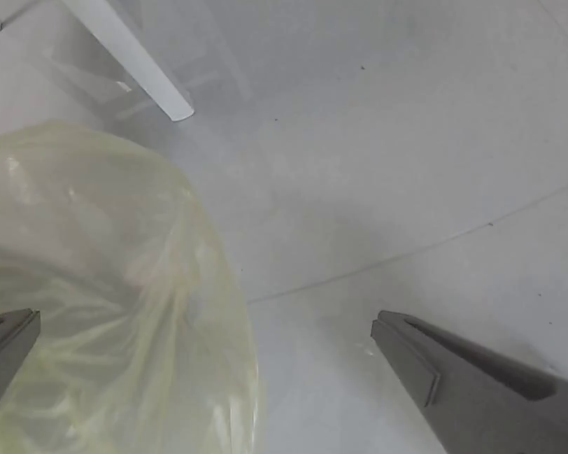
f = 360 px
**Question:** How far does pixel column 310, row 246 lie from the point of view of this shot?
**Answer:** Roughly 31.1 cm from the viewpoint.

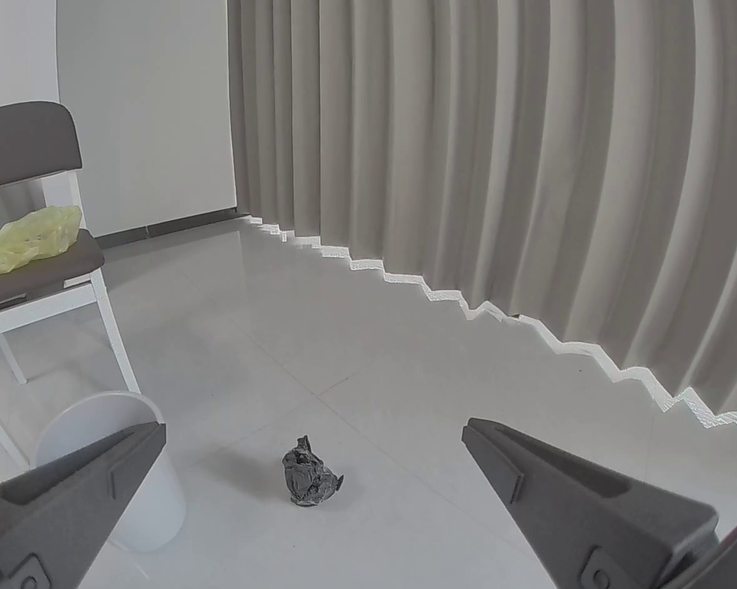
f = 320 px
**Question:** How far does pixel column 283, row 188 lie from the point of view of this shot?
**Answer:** Roughly 184.5 cm from the viewpoint.

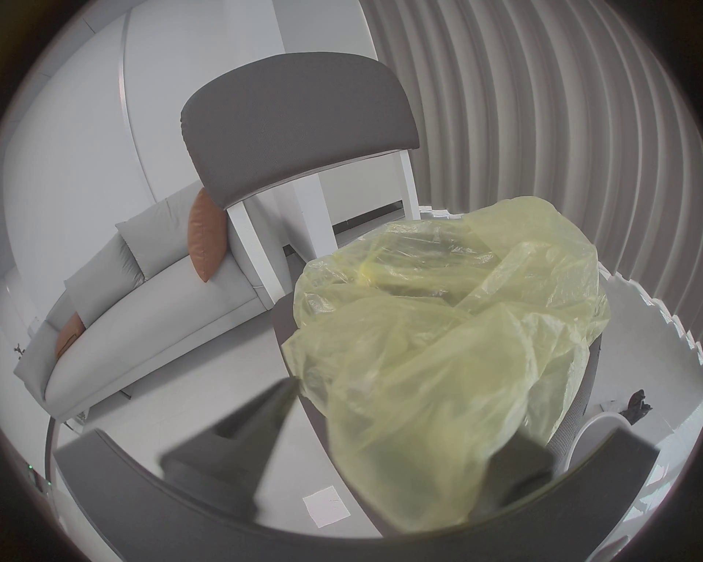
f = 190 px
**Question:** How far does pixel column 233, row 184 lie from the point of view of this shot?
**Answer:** Roughly 20.9 cm from the viewpoint.

